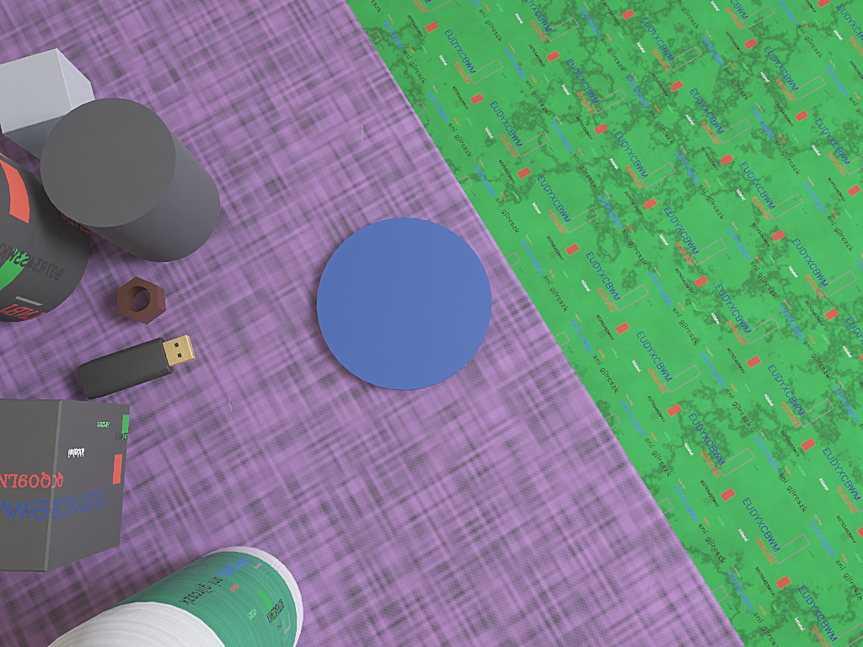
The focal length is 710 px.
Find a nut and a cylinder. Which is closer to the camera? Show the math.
Nut: pixel (131, 292), depth: about 34.6 cm
Cylinder: pixel (129, 180), depth: about 29.5 cm
Compare the depths: 29.5 < 34.6
Closer to the camera: cylinder
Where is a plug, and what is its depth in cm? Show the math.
Location: (134, 366)
Edges: (82, 383), (191, 346)
Size in the image = sqrt((191 - 82)^2 + (383 - 346)^2) = 115 px
Actual size: about 5.4 cm
Depth = focal length * actual size / size in the image = 710 * 5.4 / 115 = 33.3 cm
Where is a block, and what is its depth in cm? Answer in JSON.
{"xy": [39, 97], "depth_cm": 33.1}
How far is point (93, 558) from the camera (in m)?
0.333
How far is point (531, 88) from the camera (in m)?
1.269
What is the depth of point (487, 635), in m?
0.328
